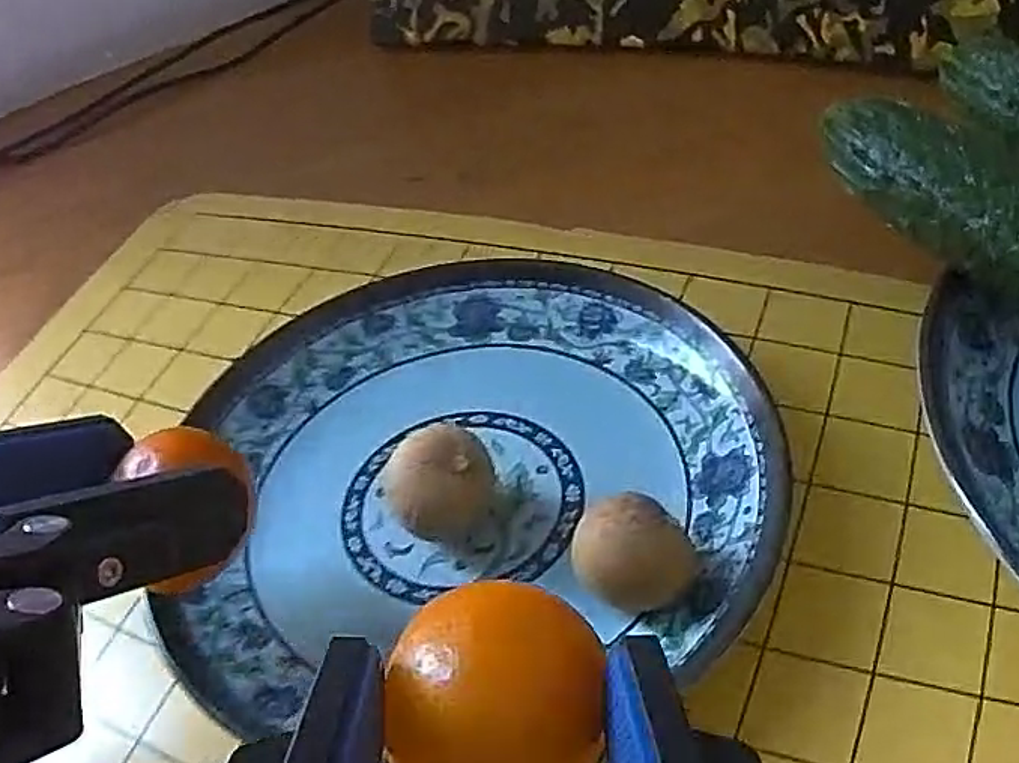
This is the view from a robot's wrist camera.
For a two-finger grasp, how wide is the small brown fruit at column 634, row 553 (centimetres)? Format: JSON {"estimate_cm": 2.5}
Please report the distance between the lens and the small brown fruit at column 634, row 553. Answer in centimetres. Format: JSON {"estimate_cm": 17.3}
